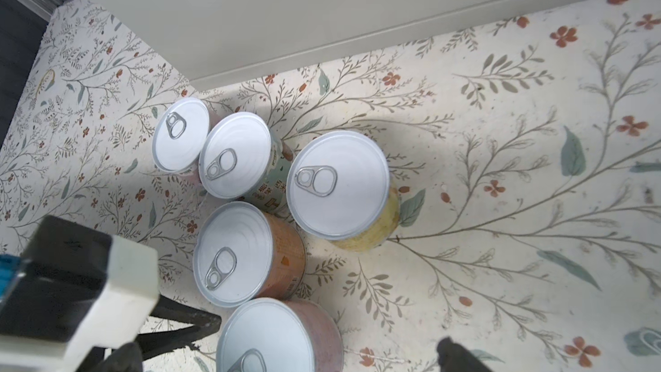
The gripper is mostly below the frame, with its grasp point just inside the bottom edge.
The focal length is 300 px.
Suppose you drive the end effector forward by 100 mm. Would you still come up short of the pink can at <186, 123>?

Yes

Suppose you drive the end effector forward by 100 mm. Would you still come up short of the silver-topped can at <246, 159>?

Yes

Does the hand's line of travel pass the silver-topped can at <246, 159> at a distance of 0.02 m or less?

No

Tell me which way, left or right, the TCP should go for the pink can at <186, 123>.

Left

